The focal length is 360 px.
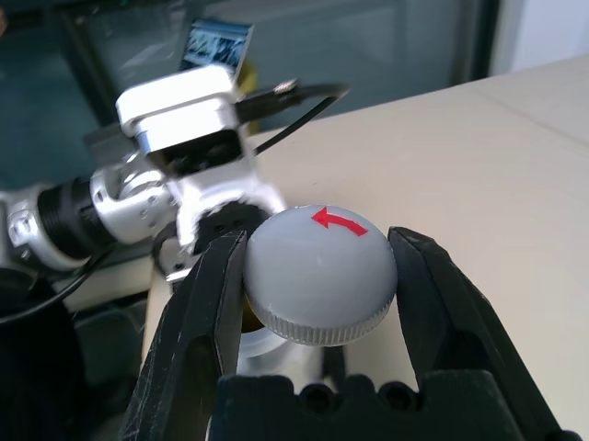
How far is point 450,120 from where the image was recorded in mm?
606

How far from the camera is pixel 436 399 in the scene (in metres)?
0.06

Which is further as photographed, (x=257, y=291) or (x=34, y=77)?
(x=34, y=77)

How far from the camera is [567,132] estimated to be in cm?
51.2

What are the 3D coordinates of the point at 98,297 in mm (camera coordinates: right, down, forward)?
(-549, 222, 1042)

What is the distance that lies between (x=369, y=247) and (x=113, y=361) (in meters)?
1.04

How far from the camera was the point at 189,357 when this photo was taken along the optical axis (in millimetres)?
73

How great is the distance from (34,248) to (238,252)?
22.1cm

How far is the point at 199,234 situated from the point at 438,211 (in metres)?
0.31

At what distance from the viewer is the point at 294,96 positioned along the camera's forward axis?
7.30 inches

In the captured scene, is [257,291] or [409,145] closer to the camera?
[257,291]

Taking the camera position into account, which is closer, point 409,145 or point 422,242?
point 422,242

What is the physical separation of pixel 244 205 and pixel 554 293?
283 millimetres

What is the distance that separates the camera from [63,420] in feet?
2.41

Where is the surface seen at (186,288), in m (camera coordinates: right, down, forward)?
(-0.026, 0.017, 0.091)

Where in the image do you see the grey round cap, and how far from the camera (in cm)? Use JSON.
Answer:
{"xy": [320, 274], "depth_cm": 10.8}

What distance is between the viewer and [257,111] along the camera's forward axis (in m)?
0.18

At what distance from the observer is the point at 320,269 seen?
0.11 metres
